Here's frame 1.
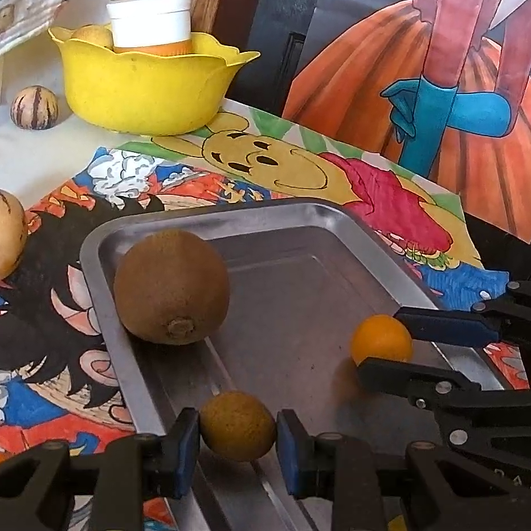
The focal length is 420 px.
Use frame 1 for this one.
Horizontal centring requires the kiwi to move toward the right.
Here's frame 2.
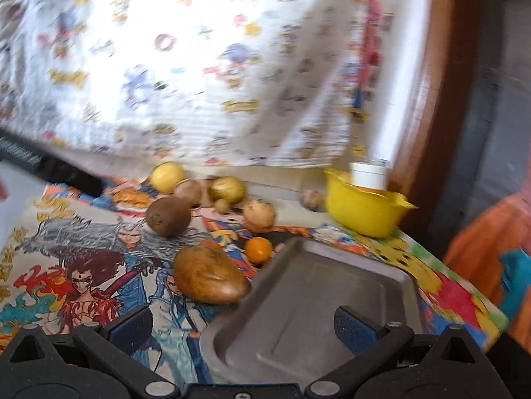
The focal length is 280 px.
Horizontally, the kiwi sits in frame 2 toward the left.
